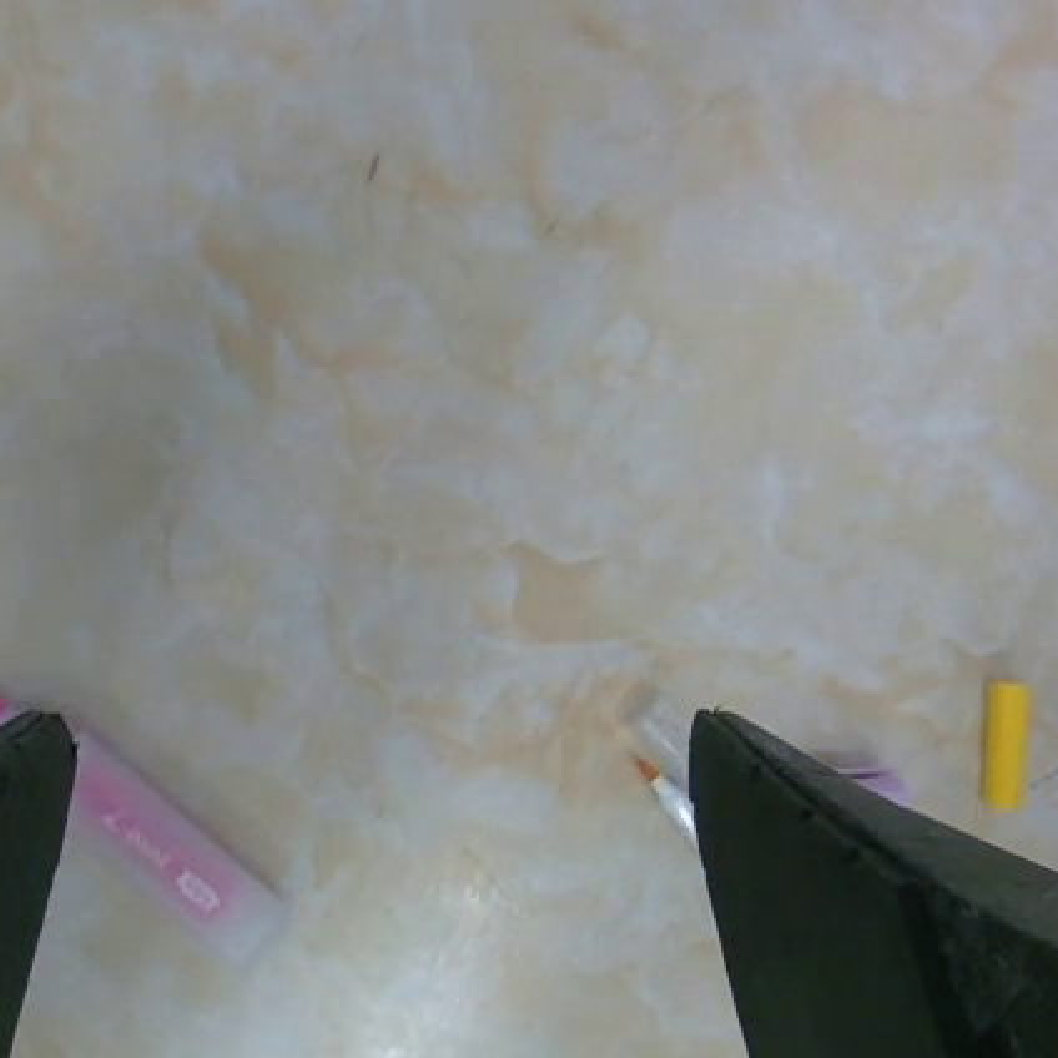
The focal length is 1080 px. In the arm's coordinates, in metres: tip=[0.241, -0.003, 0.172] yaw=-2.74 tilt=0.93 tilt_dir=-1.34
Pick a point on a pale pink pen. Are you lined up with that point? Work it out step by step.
Pale pink pen: at (128, 822)
Going straight down, the gripper lands at: (251, 690)
Offset right in the picture ≈ -0.034 m
Offset up in the picture ≈ -0.036 m
Picture right, in the arm's axes = (cos(yaw), sin(yaw)) = (cos(-2.74), sin(-2.74)) = (-0.920, -0.391)
Picture up, in the arm's axes = (-sin(yaw), cos(yaw)) = (0.391, -0.920)
Move = offset right * picture right + offset up * picture up = -0.034 * (-0.920, -0.391) + (-0.036) * (0.391, -0.920) = (0.017, 0.046) m
Goal = tip + move = (0.241, -0.003) + (0.017, 0.046) = (0.258, 0.043) m
Length of the move = sqrt(0.017^2 + 0.046^2) = 0.049 m
Lined up (within 0.02 m)? 0.049 >= 0.02, so no
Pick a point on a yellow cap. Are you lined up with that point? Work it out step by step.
Yellow cap: at (1009, 699)
Going straight down, the gripper lands at: (251, 690)
Offset right in the picture ≈ 0.245 m
Offset up in the picture ≈ -0.005 m
Picture right, in the arm's axes = (cos(yaw), sin(yaw)) = (cos(-2.74), sin(-2.74)) = (-0.920, -0.391)
Picture up, in the arm's axes = (-sin(yaw), cos(yaw)) = (0.391, -0.920)
Move = offset right * picture right + offset up * picture up = 0.245 * (-0.920, -0.391) + (-0.005) * (0.391, -0.920) = (-0.227, -0.091) m
Goal = tip + move = (0.241, -0.003) + (-0.227, -0.091) = (0.014, -0.094) m
Length of the move = sqrt((-0.227)^2 + (-0.091)^2) = 0.245 m
Lined up (within 0.02 m)? 0.245 >= 0.02, so no
